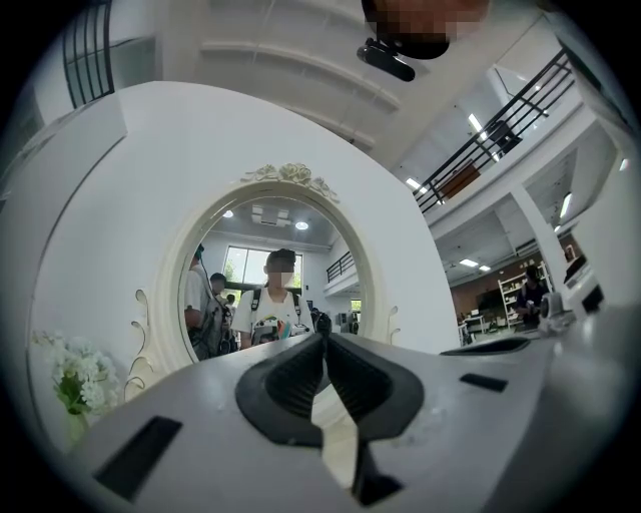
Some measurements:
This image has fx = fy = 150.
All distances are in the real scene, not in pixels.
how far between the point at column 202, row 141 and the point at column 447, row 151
Approximately 5.90 m.
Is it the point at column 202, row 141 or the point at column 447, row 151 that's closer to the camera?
The point at column 202, row 141.
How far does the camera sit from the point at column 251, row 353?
Approximately 0.07 m.
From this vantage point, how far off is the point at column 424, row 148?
Approximately 3.39 m.
